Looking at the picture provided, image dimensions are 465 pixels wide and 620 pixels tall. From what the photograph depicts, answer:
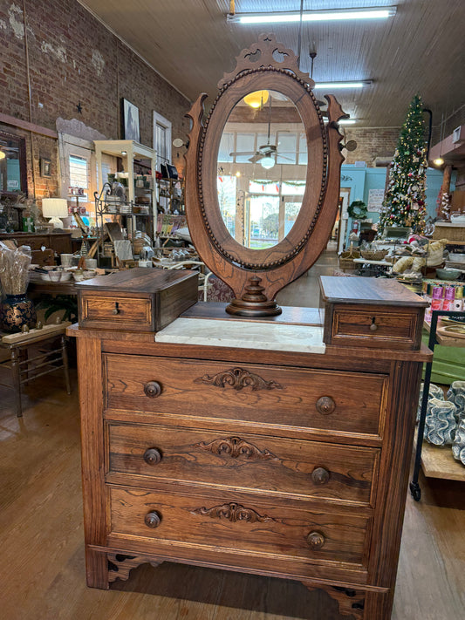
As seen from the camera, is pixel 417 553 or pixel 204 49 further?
pixel 204 49

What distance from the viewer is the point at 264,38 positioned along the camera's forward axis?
4.71 feet

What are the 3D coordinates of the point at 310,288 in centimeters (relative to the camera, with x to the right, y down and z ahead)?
(163, -46, 883)

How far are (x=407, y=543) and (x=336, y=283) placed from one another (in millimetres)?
1259

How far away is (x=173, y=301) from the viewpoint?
1.48 metres

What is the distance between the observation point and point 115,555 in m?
1.56

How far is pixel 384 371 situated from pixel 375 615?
857 millimetres

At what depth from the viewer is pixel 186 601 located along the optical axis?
5.19 ft

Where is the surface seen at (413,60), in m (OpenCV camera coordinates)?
(3.57, -4.91, 8.27)

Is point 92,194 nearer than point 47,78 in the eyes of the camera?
No

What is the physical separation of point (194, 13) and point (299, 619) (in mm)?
7773

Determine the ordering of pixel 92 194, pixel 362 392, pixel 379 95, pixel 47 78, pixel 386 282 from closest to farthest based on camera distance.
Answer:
pixel 362 392 → pixel 386 282 → pixel 47 78 → pixel 92 194 → pixel 379 95

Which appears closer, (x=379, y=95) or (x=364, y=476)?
(x=364, y=476)

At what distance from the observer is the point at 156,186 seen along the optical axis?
9.43 m

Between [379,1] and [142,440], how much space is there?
730 cm

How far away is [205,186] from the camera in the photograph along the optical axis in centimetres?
155

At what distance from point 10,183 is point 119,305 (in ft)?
16.2

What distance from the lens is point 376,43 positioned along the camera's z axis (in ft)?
24.6

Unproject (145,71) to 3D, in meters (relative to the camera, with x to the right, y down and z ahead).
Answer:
(-1.83, -5.00, 8.80)

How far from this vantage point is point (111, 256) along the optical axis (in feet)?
14.8

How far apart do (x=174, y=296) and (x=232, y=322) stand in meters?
0.22

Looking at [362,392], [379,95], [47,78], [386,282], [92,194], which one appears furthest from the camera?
[379,95]

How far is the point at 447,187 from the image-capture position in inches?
520
